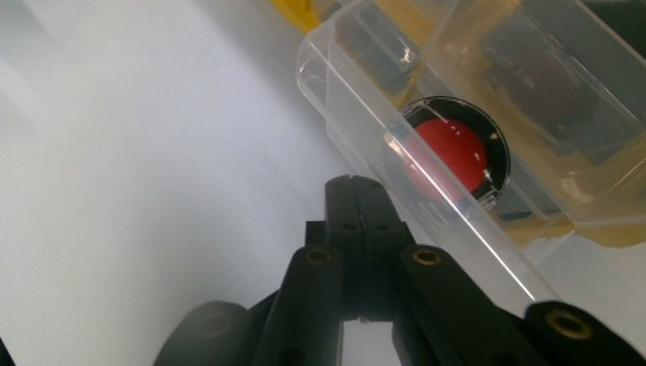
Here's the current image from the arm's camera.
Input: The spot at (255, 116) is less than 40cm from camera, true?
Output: Yes
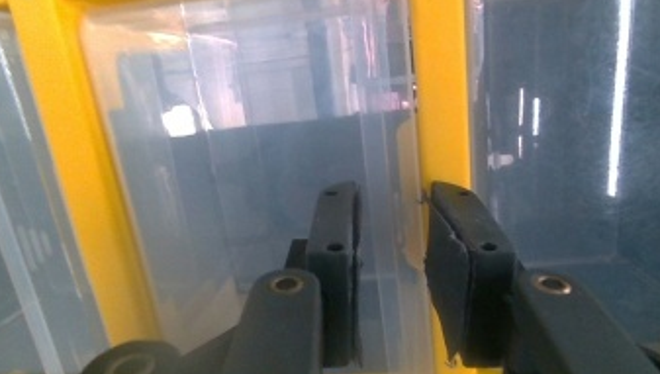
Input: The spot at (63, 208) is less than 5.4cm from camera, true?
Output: No
